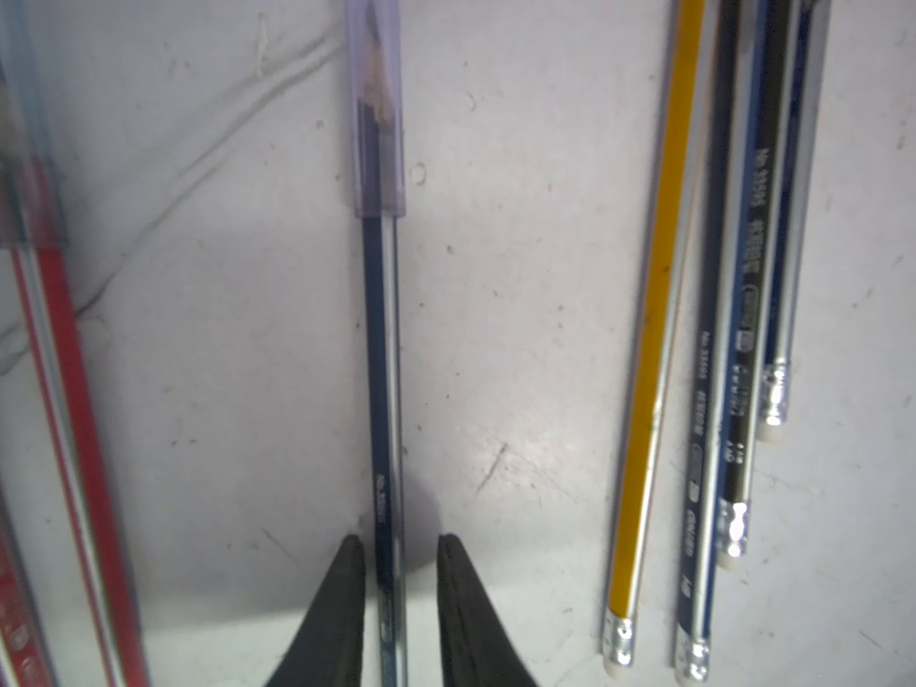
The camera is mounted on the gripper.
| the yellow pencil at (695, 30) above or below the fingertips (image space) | above |
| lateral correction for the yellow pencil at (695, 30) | right |
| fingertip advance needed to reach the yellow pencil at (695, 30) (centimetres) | 3.8 |
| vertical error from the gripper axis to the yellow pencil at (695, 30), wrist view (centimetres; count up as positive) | +10.6 |
